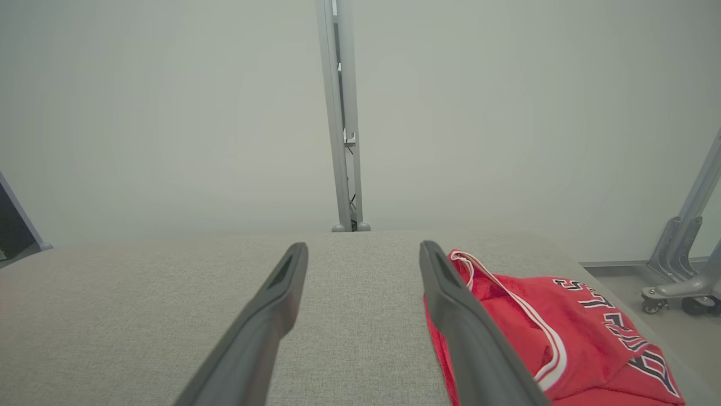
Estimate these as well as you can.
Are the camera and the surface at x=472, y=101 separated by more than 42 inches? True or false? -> false
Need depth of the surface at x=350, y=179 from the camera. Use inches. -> The surface at x=350, y=179 sits about 31.0 inches away.
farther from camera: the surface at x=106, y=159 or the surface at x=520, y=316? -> The surface at x=106, y=159, I'd say.
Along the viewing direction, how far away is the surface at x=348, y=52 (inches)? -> Maybe 25.2 inches.
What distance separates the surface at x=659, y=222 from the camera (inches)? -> The surface at x=659, y=222 sits about 31.1 inches away.
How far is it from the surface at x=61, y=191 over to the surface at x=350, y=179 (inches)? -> 33.6 inches
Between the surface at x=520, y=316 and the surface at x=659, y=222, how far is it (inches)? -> It comes to 36.0 inches.
